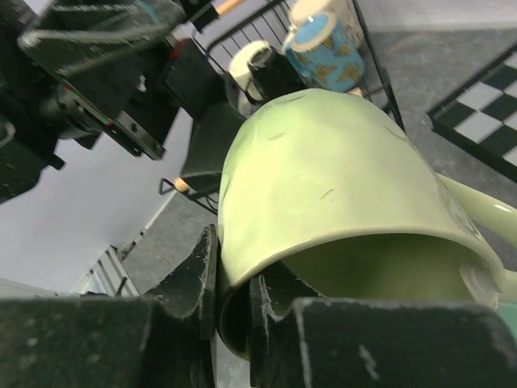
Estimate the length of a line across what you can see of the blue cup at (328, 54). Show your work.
Real size ≈ 11.6 cm
Edge pixels: (301, 75), (351, 38)
Size in pixels = sqrt((351 - 301)^2 + (75 - 38)^2) = 62 px
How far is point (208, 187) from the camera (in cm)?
24.3
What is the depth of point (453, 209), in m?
0.101
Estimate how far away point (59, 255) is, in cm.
79.6
